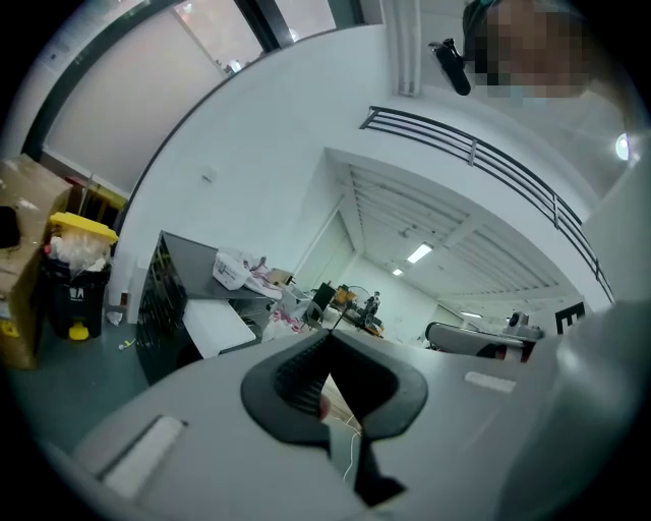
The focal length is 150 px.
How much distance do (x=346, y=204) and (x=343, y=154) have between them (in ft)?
4.395

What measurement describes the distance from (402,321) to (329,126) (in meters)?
6.111

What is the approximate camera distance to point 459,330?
121 mm

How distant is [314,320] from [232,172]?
261.7cm

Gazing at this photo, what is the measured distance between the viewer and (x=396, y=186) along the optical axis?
1897 millimetres

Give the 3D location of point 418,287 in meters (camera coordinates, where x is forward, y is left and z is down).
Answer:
(5.249, -3.464, 1.093)

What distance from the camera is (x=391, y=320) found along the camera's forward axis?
531.6 centimetres

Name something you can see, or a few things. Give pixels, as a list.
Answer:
- yellow-lidded bin (78,229)

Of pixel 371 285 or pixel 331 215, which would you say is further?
pixel 371 285

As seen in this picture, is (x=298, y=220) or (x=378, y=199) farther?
(x=378, y=199)

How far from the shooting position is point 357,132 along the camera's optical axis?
153.2cm

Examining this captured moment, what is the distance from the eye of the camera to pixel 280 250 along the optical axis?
6.565 feet

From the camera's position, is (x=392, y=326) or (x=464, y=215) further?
(x=392, y=326)

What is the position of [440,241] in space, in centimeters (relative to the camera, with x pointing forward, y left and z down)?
(227.8, -195.7, -28.7)

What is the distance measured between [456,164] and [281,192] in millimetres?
1815

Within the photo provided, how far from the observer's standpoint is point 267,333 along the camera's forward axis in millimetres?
1196

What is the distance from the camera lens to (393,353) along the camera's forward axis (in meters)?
0.061

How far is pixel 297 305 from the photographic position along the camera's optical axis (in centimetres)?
204.3
